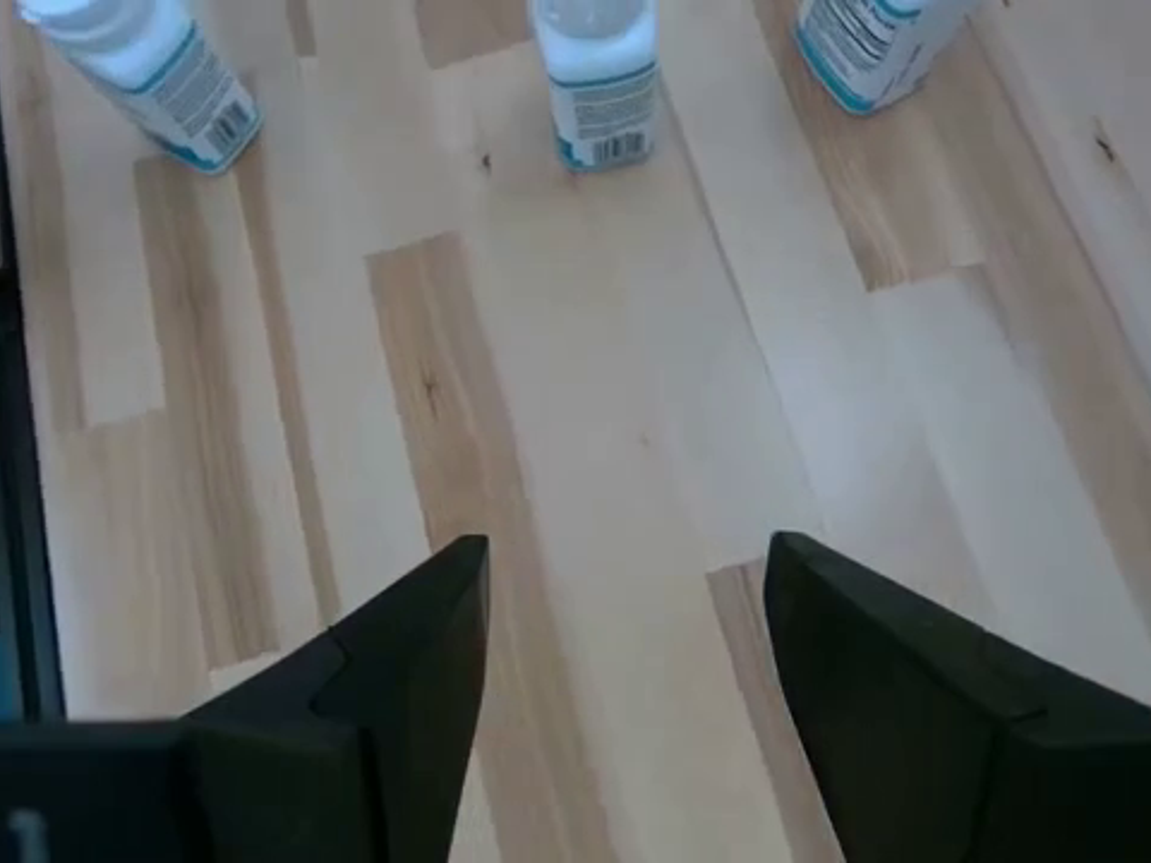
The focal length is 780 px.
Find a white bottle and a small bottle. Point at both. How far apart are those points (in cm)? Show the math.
White bottle: at (588, 44), depth ≈ 24.1 cm
Small bottle: at (871, 39), depth ≈ 26.3 cm
Gap in the image plane ≈ 9.8 cm
Depth gap = 26.3 - 24.1 = 2.2 cm
Straight-line distance = √(gap in the image plane² + depth gap²) = √(9.8² + 2.2²) = 10.0 cm
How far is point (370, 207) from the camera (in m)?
0.309
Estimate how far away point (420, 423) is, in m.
0.286
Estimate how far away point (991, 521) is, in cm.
25.9
